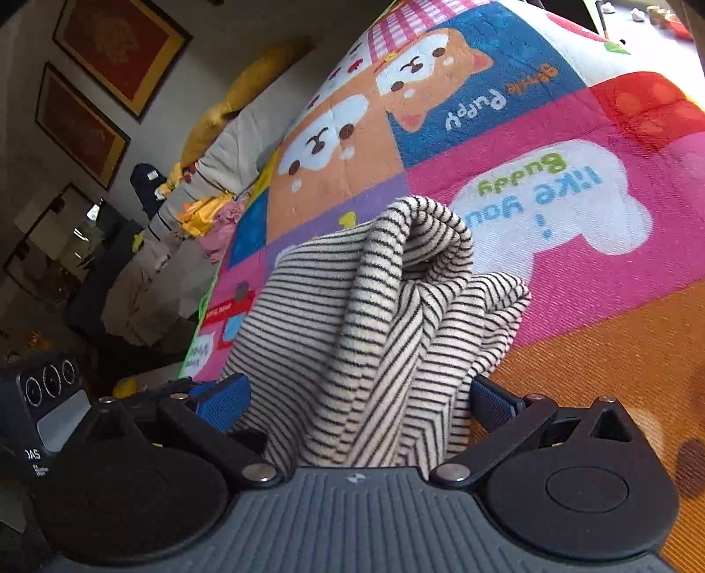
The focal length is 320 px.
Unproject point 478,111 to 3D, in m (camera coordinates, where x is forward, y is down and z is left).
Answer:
(0.250, -0.169, -0.111)

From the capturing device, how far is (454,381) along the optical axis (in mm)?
116

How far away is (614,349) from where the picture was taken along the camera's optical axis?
0.370ft

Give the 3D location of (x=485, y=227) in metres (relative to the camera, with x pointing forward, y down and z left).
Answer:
(0.212, -0.049, -0.089)

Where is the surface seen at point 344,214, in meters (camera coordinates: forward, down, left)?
(0.327, -0.084, 0.011)

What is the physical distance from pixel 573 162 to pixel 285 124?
1210mm

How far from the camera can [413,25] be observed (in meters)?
0.328

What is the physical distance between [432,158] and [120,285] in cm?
232.1

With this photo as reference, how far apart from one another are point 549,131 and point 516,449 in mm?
251

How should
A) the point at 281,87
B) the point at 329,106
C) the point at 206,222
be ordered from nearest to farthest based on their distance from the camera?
the point at 329,106 < the point at 281,87 < the point at 206,222

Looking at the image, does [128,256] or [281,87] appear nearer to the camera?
[281,87]

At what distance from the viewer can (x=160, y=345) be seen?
1.779 metres

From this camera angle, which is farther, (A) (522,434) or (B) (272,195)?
(B) (272,195)

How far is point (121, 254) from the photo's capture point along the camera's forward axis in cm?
211.4

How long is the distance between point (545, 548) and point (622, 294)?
139mm

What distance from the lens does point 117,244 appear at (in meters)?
2.116

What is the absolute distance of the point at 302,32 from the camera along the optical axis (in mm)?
1009

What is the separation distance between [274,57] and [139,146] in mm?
1269

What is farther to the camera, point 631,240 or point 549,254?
point 549,254

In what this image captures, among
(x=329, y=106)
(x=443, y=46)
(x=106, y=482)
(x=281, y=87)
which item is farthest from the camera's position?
(x=281, y=87)

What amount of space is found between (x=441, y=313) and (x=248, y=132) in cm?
138.9

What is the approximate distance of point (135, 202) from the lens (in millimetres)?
2027

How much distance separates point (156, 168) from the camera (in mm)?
1742
